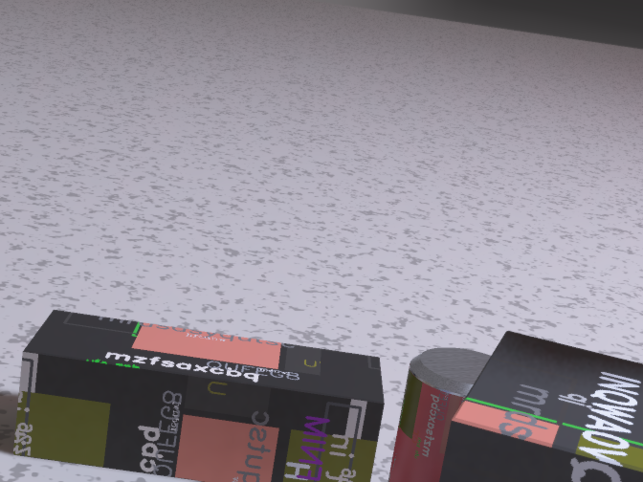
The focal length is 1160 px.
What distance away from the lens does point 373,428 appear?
2.158 feet

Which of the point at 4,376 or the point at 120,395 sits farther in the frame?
the point at 4,376

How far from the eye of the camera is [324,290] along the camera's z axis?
105.4cm

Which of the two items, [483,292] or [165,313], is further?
[483,292]

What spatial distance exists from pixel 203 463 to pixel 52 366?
10.1 centimetres

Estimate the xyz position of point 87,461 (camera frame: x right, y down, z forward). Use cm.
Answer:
(-13.3, 12.5, 66.5)

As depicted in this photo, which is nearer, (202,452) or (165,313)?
(202,452)

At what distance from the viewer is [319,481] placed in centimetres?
66.7

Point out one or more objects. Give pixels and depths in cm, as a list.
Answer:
- box (195, 404): 65.5 cm

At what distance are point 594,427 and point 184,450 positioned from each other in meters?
0.360

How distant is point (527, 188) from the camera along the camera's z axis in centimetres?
166.5

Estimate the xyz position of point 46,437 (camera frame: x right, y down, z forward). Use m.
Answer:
(-0.155, 0.111, 0.661)

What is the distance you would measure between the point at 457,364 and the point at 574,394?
0.158m

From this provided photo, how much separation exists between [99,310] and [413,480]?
0.451 m

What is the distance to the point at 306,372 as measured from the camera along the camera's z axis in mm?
680

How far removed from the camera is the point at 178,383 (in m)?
0.652

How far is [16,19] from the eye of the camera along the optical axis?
105.31 inches

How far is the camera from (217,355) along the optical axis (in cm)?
68.5
